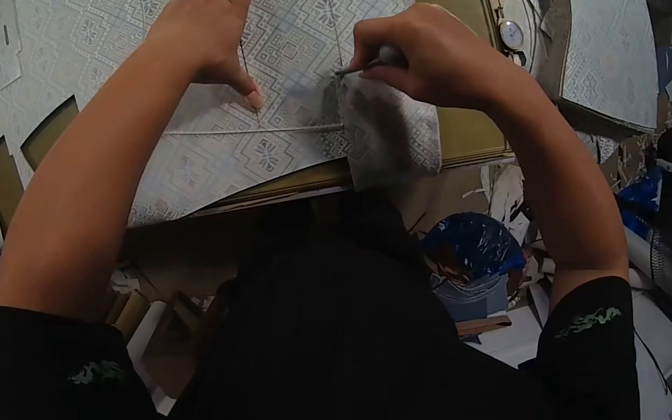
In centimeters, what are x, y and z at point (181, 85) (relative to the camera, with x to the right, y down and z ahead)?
(-11.3, -9.4, 21.5)

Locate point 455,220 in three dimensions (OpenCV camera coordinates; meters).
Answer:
(0.503, 0.044, 1.317)

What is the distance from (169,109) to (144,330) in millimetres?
1397

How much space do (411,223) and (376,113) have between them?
103.0 cm

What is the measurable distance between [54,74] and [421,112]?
490 mm

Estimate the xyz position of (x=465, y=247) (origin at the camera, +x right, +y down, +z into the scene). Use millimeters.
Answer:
(529, 150, 1260)

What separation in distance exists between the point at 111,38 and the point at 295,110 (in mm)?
258

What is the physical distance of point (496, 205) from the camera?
134.5 cm

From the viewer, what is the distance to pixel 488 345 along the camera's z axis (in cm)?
136.4

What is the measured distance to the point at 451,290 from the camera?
123.0cm

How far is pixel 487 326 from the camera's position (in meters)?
1.371

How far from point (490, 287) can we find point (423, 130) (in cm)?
108.7

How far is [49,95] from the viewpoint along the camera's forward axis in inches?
12.33

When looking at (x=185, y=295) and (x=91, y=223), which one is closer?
(x=91, y=223)

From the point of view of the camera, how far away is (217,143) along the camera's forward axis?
356 mm

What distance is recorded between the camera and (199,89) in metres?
0.329

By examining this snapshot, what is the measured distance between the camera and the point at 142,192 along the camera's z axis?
0.373 m

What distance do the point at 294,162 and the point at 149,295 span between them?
60.35 inches

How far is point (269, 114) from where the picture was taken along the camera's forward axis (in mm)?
345
